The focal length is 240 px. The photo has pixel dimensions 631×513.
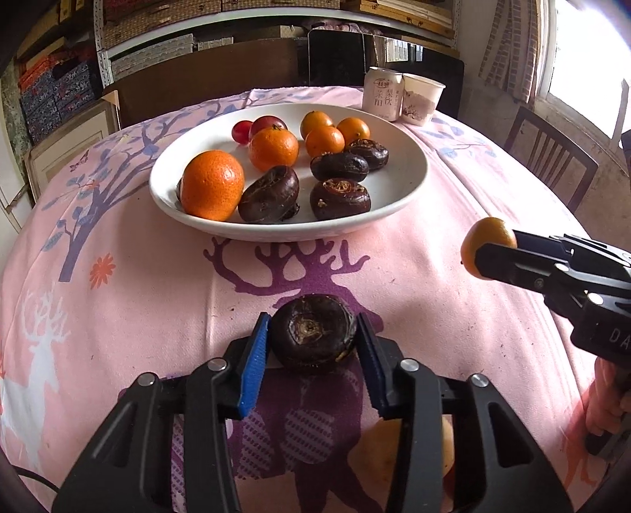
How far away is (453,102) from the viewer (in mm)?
1047

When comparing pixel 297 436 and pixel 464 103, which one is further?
pixel 464 103

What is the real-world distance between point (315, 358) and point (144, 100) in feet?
3.87

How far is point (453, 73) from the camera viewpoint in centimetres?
89.9

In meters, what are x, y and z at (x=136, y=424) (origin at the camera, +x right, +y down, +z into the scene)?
(-0.052, 0.048, 0.045)

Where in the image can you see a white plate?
[402,190]

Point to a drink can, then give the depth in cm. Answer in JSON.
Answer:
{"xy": [382, 99], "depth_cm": 30.6}

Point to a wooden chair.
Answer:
(552,158)

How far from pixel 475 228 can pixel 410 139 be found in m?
0.15

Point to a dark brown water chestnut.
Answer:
(313,339)

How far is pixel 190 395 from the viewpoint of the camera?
6.0 cm

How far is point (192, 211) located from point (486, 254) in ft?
0.54

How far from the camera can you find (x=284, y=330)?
0.11 meters

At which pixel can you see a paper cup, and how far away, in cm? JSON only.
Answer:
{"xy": [422, 99], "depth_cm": 29.6}

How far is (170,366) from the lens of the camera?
0.353 ft

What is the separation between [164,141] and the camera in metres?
0.29

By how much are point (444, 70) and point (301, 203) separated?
1.51m

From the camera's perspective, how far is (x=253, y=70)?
0.78 m

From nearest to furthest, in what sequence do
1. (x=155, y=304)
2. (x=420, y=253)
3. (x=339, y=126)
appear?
(x=155, y=304) < (x=420, y=253) < (x=339, y=126)

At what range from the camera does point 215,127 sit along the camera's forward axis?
9.69 inches

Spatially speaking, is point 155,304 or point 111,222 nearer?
point 155,304

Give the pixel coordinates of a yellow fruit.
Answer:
(378, 446)

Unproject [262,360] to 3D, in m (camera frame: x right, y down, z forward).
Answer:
(-0.022, 0.043, 0.097)
